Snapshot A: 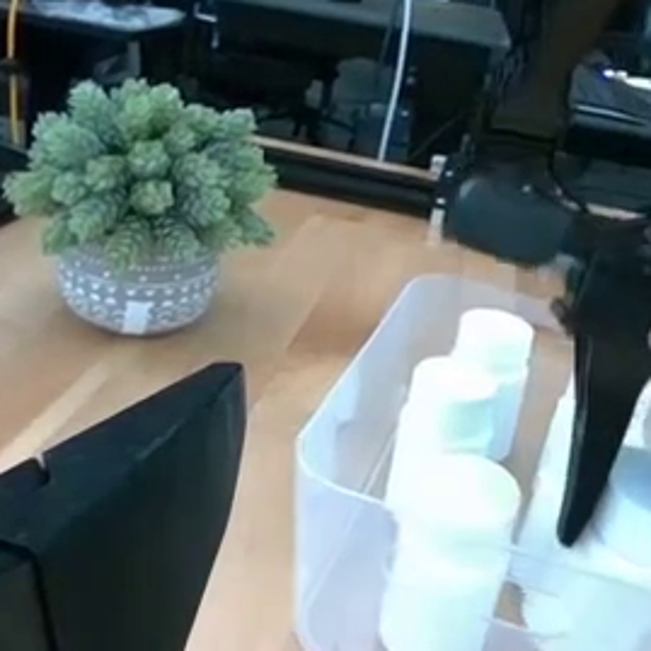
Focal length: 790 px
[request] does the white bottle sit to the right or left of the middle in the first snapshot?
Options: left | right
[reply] right
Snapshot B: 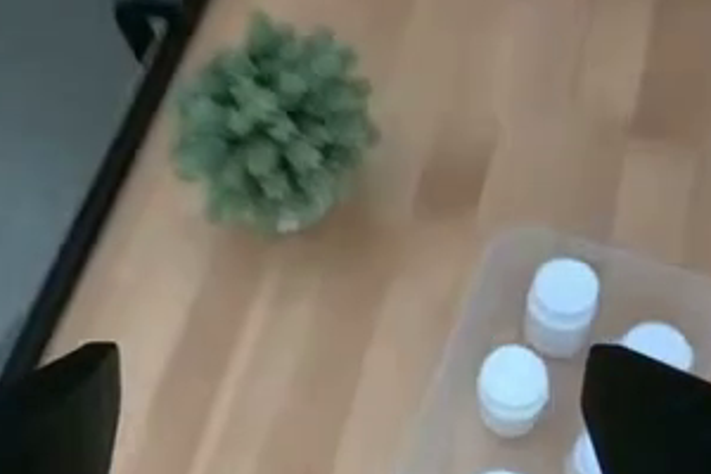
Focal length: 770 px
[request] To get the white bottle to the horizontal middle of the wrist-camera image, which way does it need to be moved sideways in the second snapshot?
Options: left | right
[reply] left
